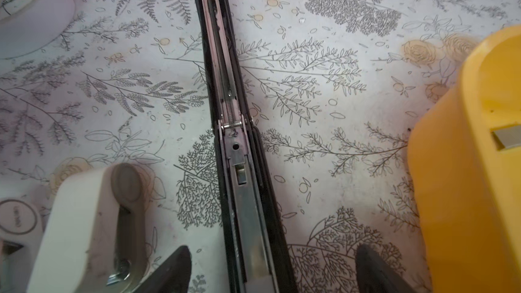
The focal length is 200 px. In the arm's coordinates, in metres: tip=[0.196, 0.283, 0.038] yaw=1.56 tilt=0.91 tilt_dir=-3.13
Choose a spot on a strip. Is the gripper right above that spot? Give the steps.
Strip: at (515, 136)
Spot straight below the gripper: (271, 257)
Error right in the picture: about 0.165 m
Error up in the picture: about 0.067 m
Picture right, in the arm's axes = (cos(yaw), sin(yaw)) = (cos(1.56), sin(1.56)) = (0.011, 1.000)
Picture up, in the arm's axes = (-sin(yaw), cos(yaw)) = (-1.000, 0.011)
Move = error right * picture right + error up * picture up = 0.165 * (0.011, 1.000) + 0.067 * (-1.000, 0.011) = (-0.065, 0.166) m
Goal = tip + move = (0.196, 0.283) + (-0.065, 0.166) = (0.131, 0.449) m
Distance to move = sqrt((-0.065)^2 + 0.166^2) = 0.178 m
Lined up (within 0.02 m)? 0.178 >= 0.02, so no
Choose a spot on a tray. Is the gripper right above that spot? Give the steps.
Tray: at (458, 216)
Spot straight below the gripper: (271, 257)
Error right in the picture: about 0.085 m
Error up in the picture: about 0.016 m
Picture right, in the arm's axes = (cos(yaw), sin(yaw)) = (cos(1.56), sin(1.56)) = (0.011, 1.000)
Picture up, in the arm's axes = (-sin(yaw), cos(yaw)) = (-1.000, 0.011)
Move = error right * picture right + error up * picture up = 0.085 * (0.011, 1.000) + 0.016 * (-1.000, 0.011) = (-0.015, 0.085) m
Goal = tip + move = (0.196, 0.283) + (-0.015, 0.085) = (0.181, 0.368) m
Distance to move = sqrt((-0.015)^2 + 0.085^2) = 0.086 m
Lined up (within 0.02 m)? 0.086 >= 0.02, so no
